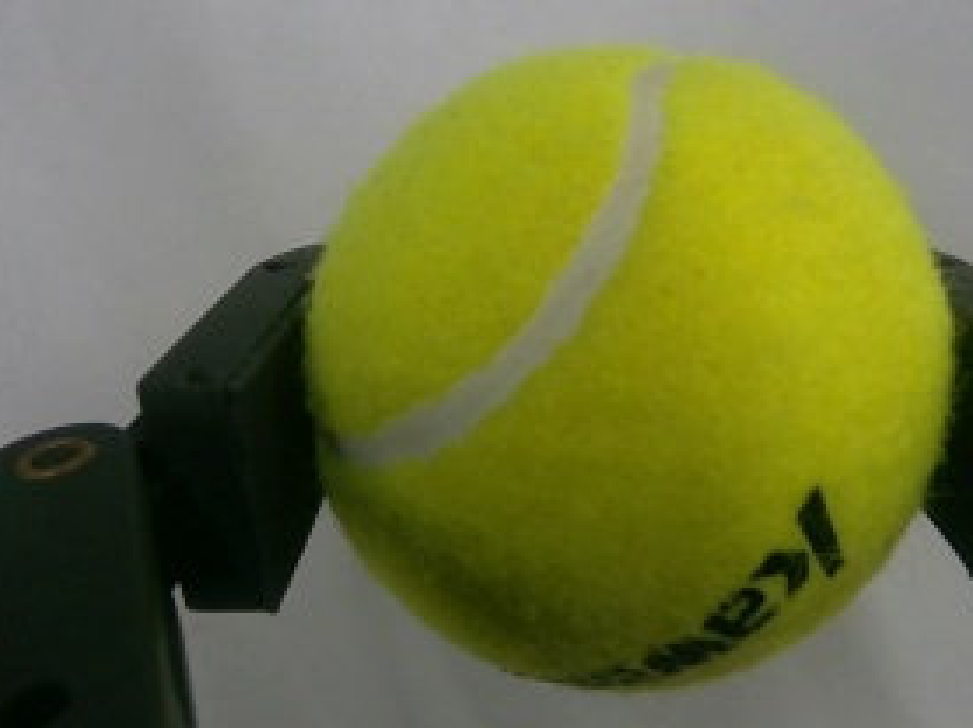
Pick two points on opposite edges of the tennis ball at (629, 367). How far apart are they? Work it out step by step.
Real size ≈ 6.6 cm
Opposite edges: (306, 367), (950, 367)
Size in the image = 950 − 306 = 644 px
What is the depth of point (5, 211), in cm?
15.6
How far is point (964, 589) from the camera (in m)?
0.137
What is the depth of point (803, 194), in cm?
6.9
